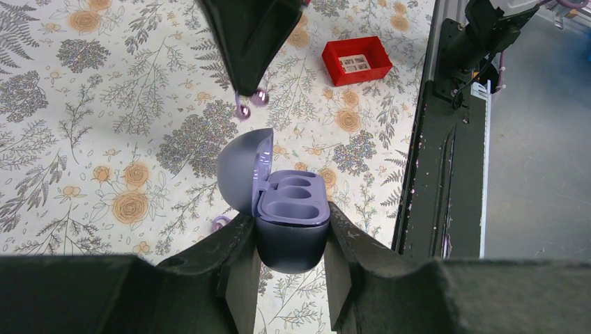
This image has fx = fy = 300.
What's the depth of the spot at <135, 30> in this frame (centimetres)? 44.1 cm.
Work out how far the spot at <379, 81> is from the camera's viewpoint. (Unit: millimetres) 514 mm.
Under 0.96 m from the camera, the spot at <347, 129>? Yes.
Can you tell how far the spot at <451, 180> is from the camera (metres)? 0.473 m.
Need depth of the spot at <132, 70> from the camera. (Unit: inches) 16.4 in.
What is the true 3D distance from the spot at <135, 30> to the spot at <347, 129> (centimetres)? 35.0 cm.
